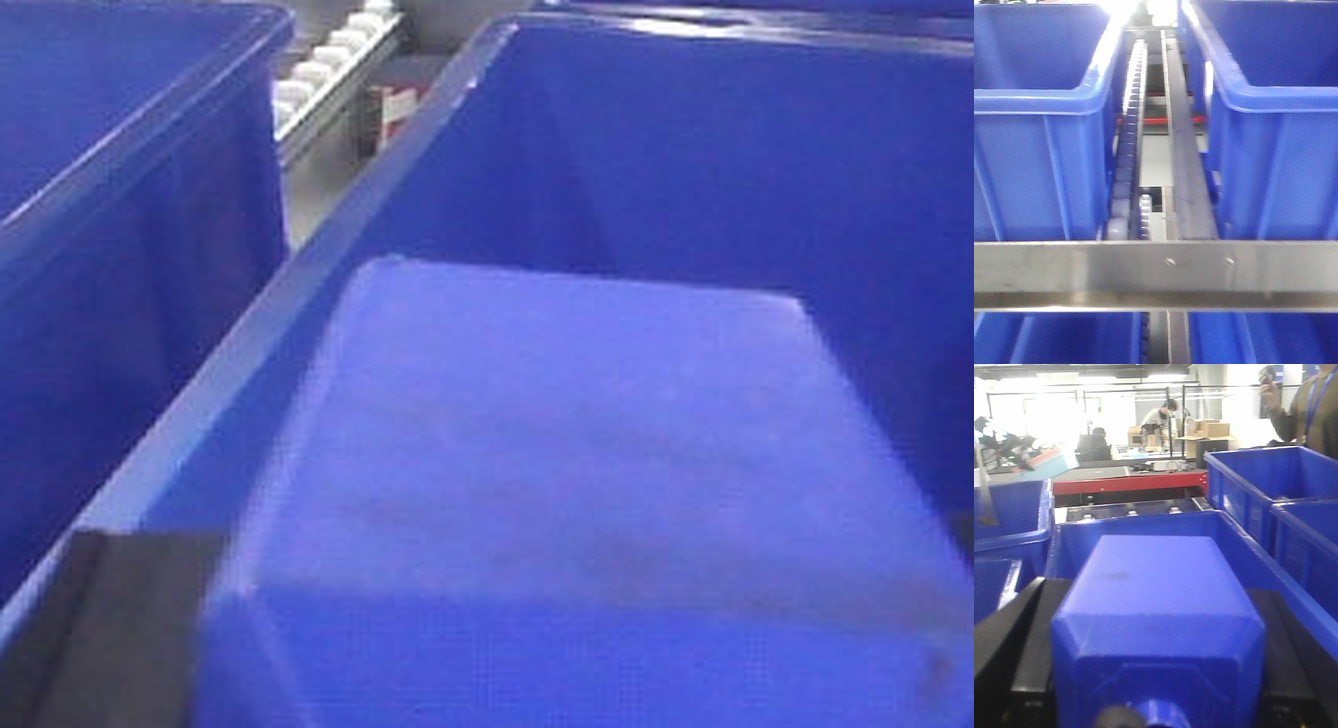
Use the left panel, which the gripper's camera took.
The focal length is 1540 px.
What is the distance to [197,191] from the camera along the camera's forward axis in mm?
693

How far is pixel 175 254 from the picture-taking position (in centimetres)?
68.2

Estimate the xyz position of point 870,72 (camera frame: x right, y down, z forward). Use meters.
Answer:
(0.170, -0.129, 0.667)

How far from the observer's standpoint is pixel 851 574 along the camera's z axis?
7.9cm

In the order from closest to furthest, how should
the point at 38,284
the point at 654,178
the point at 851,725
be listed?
the point at 851,725 → the point at 38,284 → the point at 654,178

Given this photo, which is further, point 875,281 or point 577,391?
point 875,281

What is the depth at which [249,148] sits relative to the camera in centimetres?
72.8

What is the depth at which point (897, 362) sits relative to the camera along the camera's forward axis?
2.374ft

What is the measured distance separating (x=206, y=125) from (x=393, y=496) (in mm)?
626

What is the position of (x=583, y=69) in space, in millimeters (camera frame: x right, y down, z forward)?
(45, -137, 707)

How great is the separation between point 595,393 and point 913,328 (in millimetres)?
641

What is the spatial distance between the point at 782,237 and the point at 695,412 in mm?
629

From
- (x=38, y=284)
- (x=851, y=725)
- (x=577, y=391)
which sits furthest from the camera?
(x=38, y=284)

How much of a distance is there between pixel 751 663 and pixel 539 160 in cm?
66.0

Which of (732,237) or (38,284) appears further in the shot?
(732,237)

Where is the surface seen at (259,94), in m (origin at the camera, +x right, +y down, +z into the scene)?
(-0.107, -0.127, 0.725)

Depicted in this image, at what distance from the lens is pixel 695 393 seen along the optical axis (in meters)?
0.10

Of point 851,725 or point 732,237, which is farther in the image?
point 732,237

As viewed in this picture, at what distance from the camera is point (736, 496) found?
3.44 inches

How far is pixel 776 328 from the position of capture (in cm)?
11.4

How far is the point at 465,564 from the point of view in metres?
0.08

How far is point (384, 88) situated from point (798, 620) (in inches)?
41.91

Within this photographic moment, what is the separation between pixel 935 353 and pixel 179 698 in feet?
2.18
